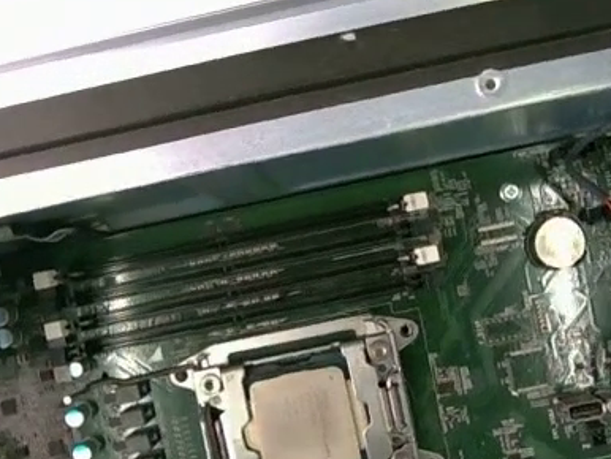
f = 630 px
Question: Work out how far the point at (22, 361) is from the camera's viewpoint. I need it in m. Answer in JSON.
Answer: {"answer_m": 0.260}

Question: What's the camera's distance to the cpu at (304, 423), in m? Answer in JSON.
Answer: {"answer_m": 0.246}

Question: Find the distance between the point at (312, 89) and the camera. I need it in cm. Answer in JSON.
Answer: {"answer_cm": 10.8}

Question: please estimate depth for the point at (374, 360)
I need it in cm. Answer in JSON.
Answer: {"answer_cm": 24.7}

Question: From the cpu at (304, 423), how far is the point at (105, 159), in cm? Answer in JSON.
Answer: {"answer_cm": 16.6}

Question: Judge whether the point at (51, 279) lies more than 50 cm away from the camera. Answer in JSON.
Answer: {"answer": false}

